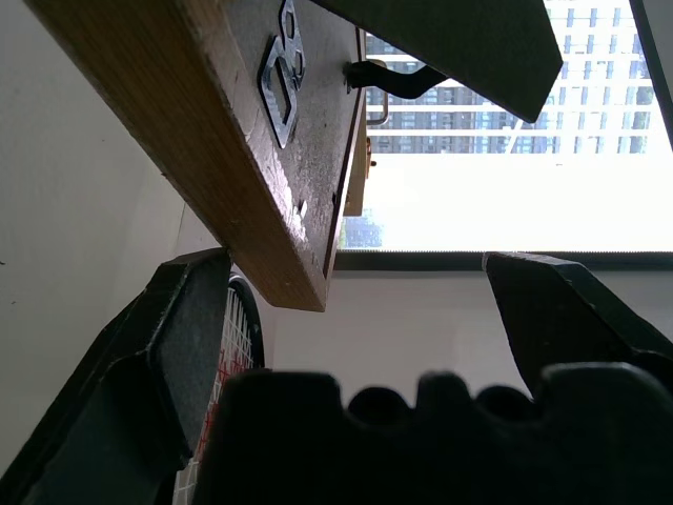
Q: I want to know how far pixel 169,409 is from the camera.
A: 64 millimetres
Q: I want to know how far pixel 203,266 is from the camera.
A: 82 millimetres
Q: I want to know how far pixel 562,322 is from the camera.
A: 73 millimetres
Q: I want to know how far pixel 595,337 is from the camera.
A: 66 millimetres
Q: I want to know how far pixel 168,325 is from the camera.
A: 65 millimetres
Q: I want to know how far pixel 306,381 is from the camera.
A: 56 millimetres
